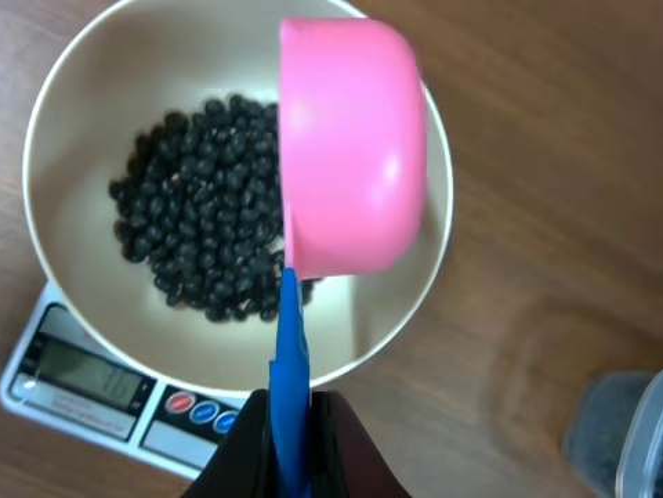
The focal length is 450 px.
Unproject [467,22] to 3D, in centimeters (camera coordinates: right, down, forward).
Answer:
(9.6, -16.1, 32.4)

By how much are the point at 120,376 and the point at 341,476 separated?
0.687 ft

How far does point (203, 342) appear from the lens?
207 mm

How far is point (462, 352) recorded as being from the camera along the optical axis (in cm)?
30.8

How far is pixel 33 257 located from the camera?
242 millimetres

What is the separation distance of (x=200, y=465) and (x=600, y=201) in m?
0.329

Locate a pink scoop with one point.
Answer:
(355, 152)

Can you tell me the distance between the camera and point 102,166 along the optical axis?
20.1 cm

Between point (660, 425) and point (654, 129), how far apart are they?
8.99 inches

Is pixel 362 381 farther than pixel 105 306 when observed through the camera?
Yes

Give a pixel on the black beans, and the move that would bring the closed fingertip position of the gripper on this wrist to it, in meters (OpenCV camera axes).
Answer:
[195, 227], offset (-0.060, -0.045, 0.119)

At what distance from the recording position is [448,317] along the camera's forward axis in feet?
1.006

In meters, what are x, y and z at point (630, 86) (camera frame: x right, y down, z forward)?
(0.230, -0.125, 0.358)

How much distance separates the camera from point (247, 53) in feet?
0.688

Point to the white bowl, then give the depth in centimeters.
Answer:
(57,165), 16.9 centimeters

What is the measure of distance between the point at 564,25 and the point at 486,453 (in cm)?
31.5

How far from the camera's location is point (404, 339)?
0.297 m

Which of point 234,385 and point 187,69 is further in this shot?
point 187,69

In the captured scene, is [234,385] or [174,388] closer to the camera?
[234,385]

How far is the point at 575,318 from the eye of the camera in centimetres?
33.3
